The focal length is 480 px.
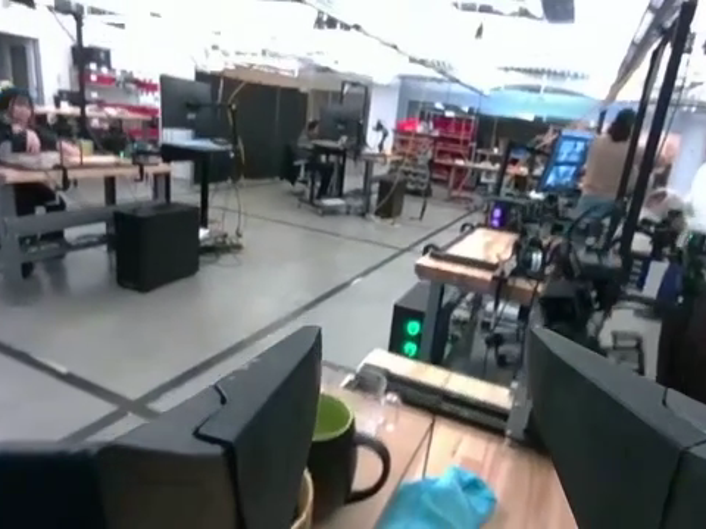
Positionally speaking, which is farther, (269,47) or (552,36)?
(269,47)

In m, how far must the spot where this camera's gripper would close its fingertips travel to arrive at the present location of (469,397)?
0.929

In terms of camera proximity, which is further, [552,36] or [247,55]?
[247,55]

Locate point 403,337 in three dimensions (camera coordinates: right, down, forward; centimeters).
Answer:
(27.7, 39.3, 255.8)

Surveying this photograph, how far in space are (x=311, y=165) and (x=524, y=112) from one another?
9.271 feet

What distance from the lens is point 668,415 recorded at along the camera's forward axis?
0.063m

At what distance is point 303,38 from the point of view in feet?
19.635

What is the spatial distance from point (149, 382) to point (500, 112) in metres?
4.858

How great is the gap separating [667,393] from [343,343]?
3.084 m

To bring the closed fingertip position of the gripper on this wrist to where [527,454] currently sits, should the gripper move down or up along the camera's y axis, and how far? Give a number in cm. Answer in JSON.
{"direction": "down", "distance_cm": 32.3}

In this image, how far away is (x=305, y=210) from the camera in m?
6.643

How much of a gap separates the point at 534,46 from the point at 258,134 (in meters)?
3.655

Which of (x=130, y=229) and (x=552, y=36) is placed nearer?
(x=130, y=229)

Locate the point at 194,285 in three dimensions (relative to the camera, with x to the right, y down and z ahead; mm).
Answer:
(-1213, 166, 3773)

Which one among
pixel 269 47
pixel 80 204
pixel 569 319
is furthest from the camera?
pixel 269 47

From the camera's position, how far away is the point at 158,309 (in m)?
3.330

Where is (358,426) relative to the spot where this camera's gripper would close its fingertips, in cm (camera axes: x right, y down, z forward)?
(-1.1, 19.3, 51.5)

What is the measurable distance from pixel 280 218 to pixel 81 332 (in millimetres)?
3421

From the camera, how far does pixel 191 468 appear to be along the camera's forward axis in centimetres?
5.0

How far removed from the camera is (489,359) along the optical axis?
2872 mm

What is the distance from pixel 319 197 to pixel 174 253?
10.523ft

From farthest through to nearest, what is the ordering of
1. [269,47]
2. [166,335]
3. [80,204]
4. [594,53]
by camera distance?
[269,47], [594,53], [80,204], [166,335]

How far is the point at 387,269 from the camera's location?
184.73 inches

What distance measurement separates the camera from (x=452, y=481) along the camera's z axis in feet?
2.288

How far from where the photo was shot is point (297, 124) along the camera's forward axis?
6.638 metres

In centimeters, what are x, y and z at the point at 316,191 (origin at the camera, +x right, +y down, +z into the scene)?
(-48.8, -100.8, 668.7)

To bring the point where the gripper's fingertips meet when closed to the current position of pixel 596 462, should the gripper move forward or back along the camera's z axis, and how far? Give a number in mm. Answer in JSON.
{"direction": "back", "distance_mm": 34}
